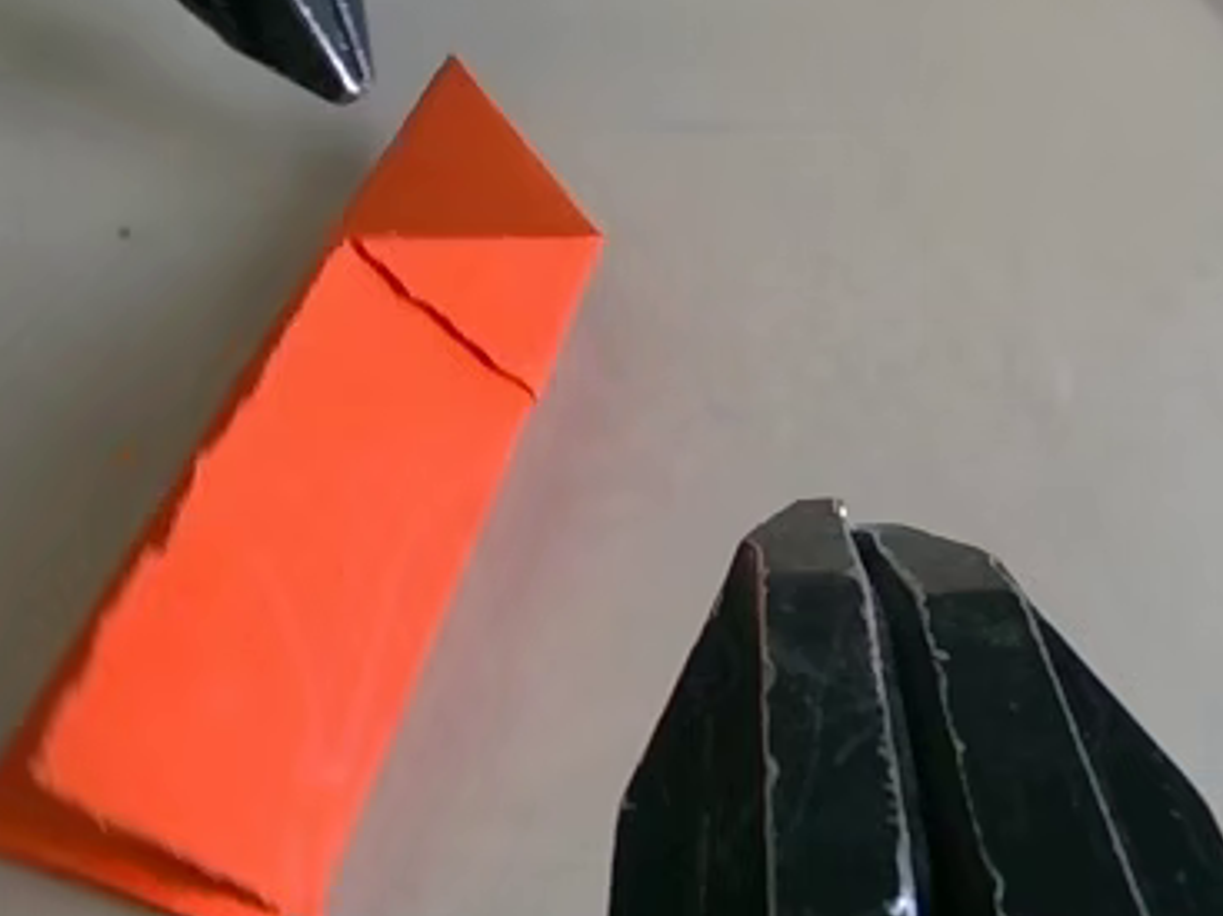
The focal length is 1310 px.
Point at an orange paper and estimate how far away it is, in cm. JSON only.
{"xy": [194, 757], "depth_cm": 14.0}
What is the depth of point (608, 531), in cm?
19.2
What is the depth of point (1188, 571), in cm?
22.2
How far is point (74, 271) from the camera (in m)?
0.197
